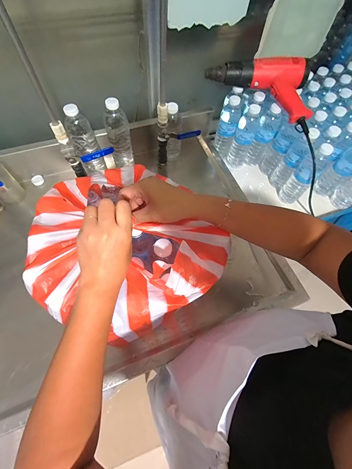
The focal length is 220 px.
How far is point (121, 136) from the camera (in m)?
0.569
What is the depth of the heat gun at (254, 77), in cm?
59.3
